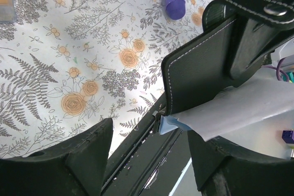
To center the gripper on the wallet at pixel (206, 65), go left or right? Right.
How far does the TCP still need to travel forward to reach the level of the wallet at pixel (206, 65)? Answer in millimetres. About 10 mm.
